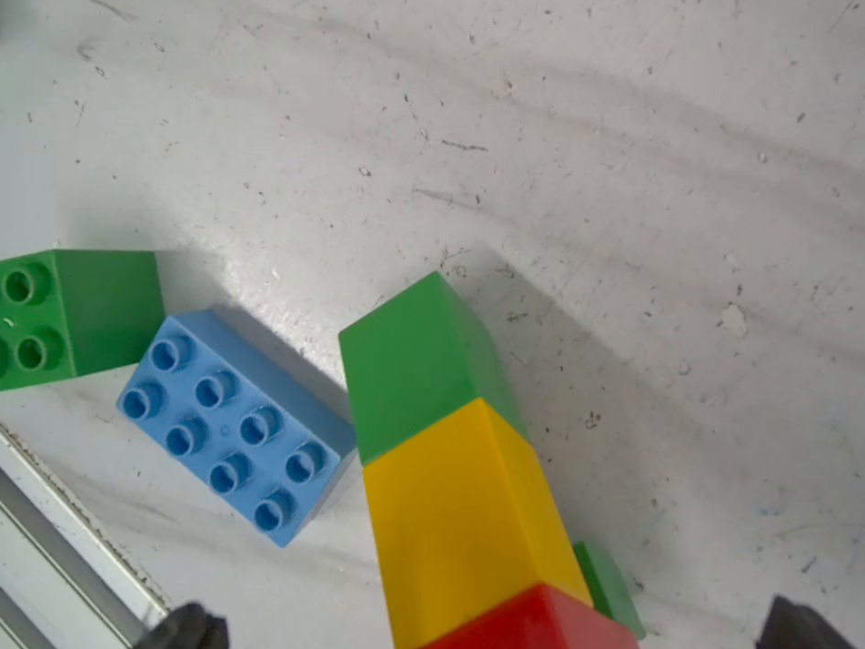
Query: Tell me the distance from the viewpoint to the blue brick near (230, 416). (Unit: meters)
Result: 0.173 m
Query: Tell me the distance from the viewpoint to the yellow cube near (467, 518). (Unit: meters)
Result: 0.120 m
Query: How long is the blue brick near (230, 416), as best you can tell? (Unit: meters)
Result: 0.062 m
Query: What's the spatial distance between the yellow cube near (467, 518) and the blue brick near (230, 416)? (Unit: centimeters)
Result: 8.7 cm
